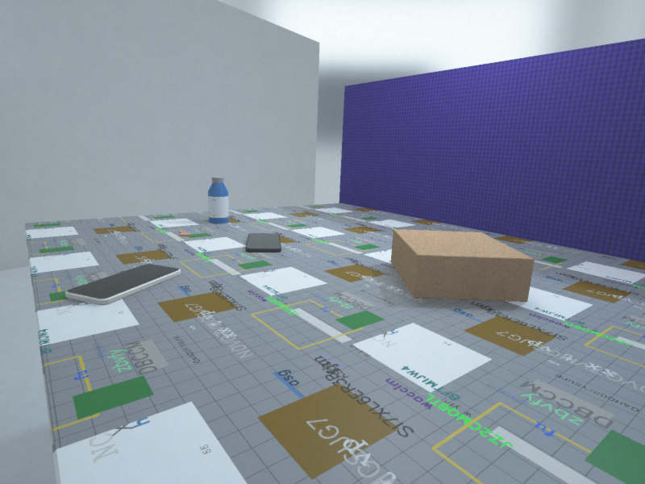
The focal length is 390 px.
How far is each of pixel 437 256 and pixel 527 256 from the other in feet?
0.422

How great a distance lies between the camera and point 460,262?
0.530 metres

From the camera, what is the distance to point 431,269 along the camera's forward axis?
53.2 cm

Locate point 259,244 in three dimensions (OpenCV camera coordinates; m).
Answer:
(-0.125, 0.006, 0.773)

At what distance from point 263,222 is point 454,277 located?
63.2 cm

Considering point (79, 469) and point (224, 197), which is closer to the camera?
point (79, 469)

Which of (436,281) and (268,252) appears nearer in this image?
(436,281)

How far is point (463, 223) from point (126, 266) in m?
0.862

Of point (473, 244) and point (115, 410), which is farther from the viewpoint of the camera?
point (473, 244)

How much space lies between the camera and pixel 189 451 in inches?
10.02

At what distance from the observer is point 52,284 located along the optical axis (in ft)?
1.772

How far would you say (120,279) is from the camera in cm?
54.6

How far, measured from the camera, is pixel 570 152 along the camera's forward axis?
871 millimetres

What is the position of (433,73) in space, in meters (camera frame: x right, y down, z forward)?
(0.320, -0.485, 1.128)

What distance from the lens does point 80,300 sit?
0.485 meters

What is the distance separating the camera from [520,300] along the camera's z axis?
0.543 metres

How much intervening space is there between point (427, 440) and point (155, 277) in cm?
43.2
